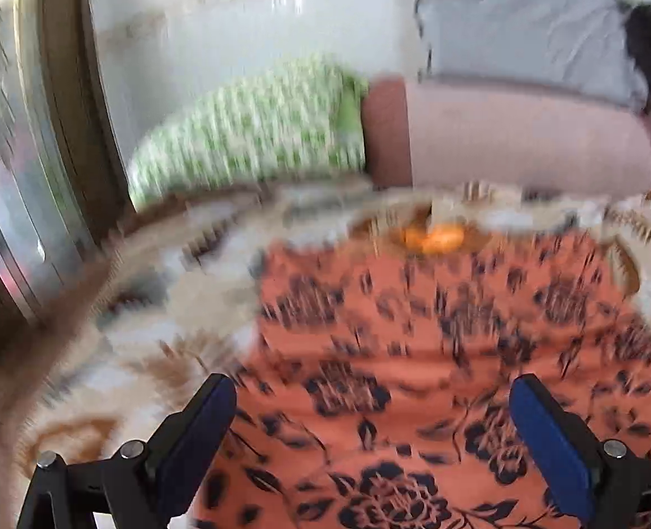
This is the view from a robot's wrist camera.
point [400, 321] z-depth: 343 mm
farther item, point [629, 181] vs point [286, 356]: point [629, 181]
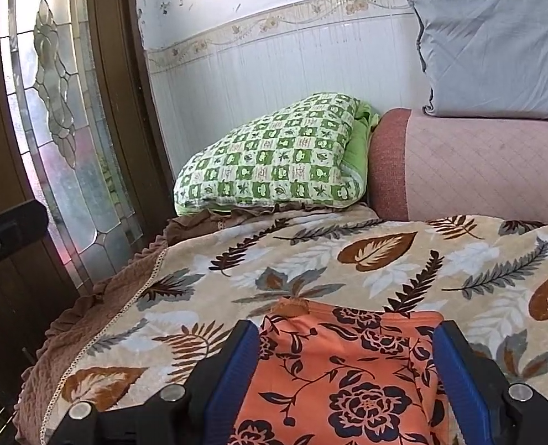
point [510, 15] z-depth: 583 mm
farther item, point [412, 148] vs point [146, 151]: point [146, 151]
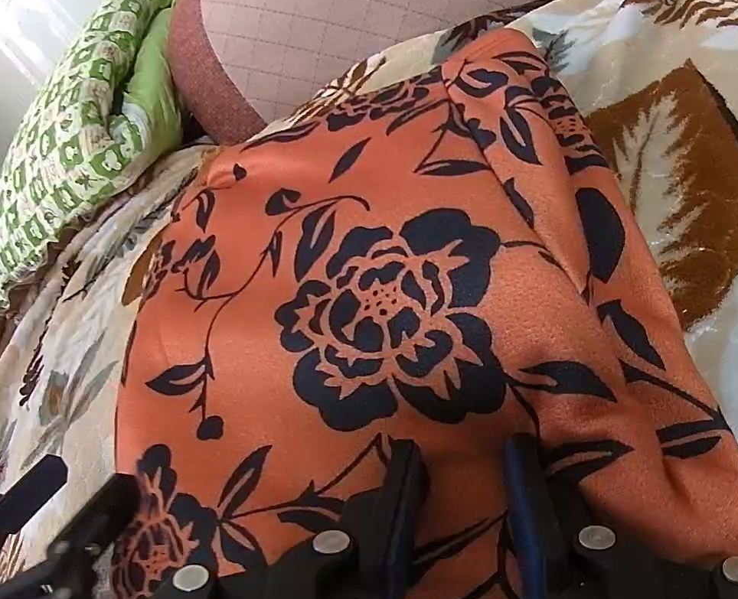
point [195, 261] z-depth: 215 mm
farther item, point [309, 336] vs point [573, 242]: point [309, 336]
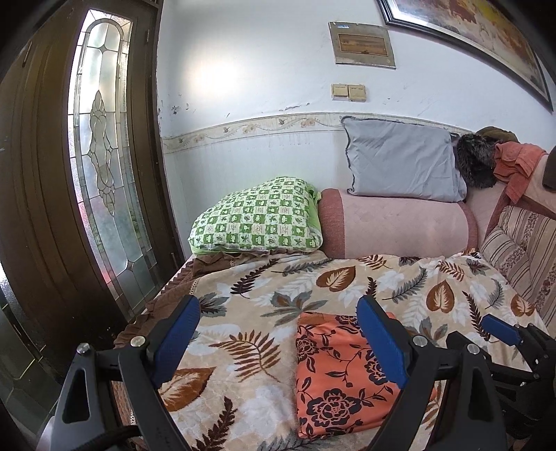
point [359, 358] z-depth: 330 mm
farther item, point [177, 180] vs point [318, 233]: point [177, 180]
